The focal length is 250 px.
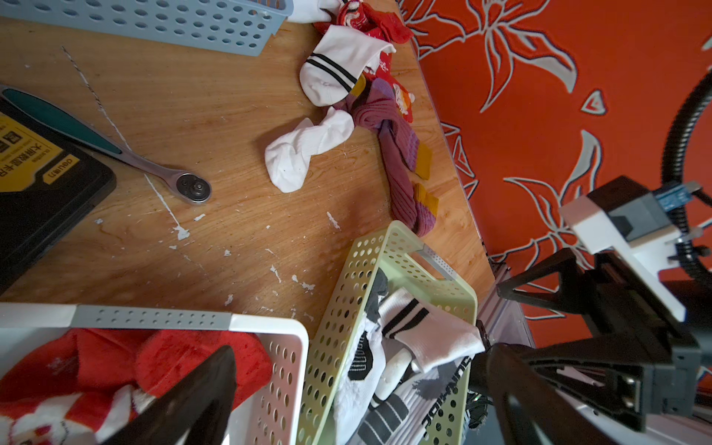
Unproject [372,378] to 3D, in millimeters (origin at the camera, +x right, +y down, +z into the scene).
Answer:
(14, 169, 277)

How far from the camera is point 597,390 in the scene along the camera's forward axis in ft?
0.623

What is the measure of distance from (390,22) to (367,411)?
605 millimetres

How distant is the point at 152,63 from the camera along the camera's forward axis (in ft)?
0.821

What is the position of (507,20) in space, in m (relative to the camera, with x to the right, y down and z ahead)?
(0.305, -0.377, 0.516)

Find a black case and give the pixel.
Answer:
(38, 184)

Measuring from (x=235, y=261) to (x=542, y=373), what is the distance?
30.6 centimetres

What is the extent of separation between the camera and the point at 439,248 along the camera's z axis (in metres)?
0.498

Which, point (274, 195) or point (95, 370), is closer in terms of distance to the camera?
point (95, 370)

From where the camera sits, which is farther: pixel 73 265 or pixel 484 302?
pixel 484 302

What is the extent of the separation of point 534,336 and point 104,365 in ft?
2.818

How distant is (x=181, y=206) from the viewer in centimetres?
24.3

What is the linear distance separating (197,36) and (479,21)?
1.859 ft

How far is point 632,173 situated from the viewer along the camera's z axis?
1.513 ft

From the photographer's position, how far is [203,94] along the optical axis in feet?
0.901

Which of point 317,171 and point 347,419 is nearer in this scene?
point 347,419

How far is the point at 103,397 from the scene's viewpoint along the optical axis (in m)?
0.161

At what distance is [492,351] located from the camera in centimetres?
9.3

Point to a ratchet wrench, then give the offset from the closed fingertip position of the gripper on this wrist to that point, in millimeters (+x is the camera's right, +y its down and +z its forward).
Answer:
(154, 165), offset (-189, -93, 133)
